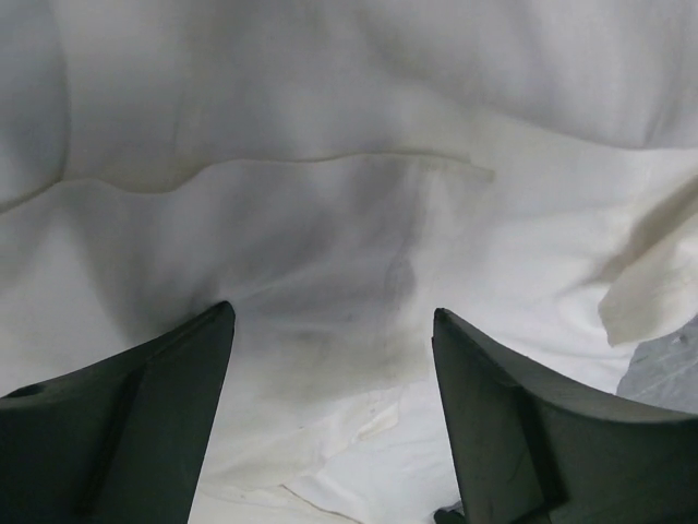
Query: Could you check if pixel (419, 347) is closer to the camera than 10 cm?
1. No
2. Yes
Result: 1. No
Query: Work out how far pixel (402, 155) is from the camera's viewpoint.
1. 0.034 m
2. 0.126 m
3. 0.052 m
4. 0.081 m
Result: 2. 0.126 m
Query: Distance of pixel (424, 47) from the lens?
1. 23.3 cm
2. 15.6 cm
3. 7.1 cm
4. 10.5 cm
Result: 4. 10.5 cm
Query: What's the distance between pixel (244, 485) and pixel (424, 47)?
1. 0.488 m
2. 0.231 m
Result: 2. 0.231 m
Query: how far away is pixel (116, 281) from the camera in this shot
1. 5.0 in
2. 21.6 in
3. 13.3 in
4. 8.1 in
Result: 1. 5.0 in
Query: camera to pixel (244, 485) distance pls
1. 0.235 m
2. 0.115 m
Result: 1. 0.235 m
